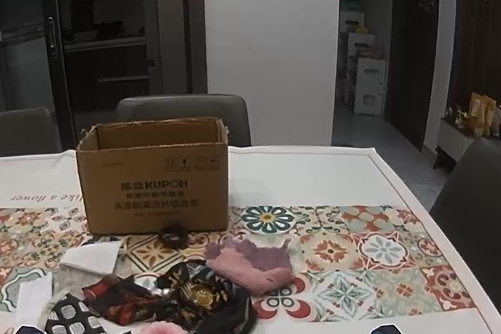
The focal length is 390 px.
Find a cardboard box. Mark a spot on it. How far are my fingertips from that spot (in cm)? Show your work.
Where the fingertips would meet: pixel (210, 323), depth ≈ 12.9 cm
Cardboard box: pixel (146, 176), depth ≈ 57.6 cm
Ahead = object depth - fingertip depth = 57.6 - 12.9 = 44.7 cm
Right of the fingertips ≈ -9.2 cm
Down from the fingertips ≈ -9.7 cm
Total distance = √(ahead² + right² + down²) = √(44.7² + (-9.2)² + (-9.7)²) = 46.7 cm
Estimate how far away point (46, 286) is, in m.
0.524
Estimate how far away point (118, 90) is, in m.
3.597
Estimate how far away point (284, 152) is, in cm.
93.1
